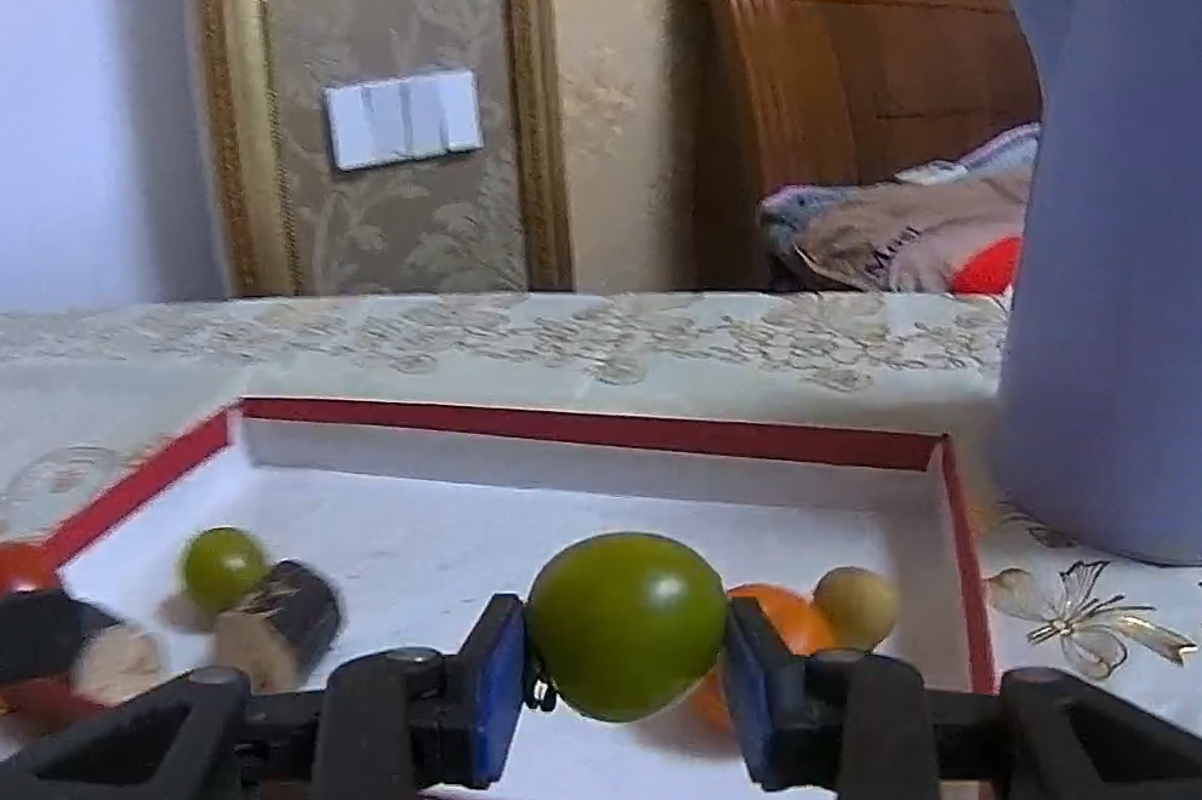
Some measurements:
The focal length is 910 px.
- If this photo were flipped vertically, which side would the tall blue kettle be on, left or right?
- Right
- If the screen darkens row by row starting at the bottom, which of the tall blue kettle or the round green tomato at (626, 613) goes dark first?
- The round green tomato
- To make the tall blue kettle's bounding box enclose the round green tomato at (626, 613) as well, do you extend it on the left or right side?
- Left
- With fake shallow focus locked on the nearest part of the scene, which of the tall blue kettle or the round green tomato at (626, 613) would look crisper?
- The round green tomato
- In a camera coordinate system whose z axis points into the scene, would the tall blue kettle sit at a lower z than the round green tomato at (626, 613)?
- No
